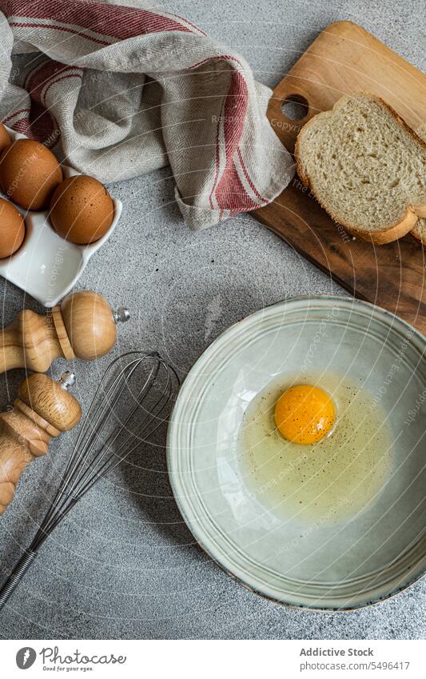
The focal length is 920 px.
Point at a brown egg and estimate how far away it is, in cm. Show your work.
Location: (81, 209)
Edges: (77, 175), (85, 244)
Size in pixels = √((85 − 77)² + (244 − 175)²) = 69 px
True size ≈ 4.4 cm
Distance = focal length × true size / size in pixels = 920 × 4.4 / 69 = 58.7 cm
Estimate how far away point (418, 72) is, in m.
0.631
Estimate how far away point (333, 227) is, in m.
0.624
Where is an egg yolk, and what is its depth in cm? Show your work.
Location: (304, 414)
Edges: (275, 417), (335, 411)
Size in pixels = √((335 − 275)² + (417 − 411)²) = 60 px
True size ≈ 3.9 cm
Distance = focal length × true size / size in pixels = 920 × 3.9 / 60 = 59.8 cm
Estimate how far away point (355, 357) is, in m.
0.610
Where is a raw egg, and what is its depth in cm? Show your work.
Location: (318, 463)
Edges: (238, 445), (392, 455)
Size in pixels = √((392 − 238)² + (455 − 445)²) = 154 px
True size ≈ 10.2 cm
Distance = focal length × true size / size in pixels = 920 × 10.2 / 154 = 60.9 cm
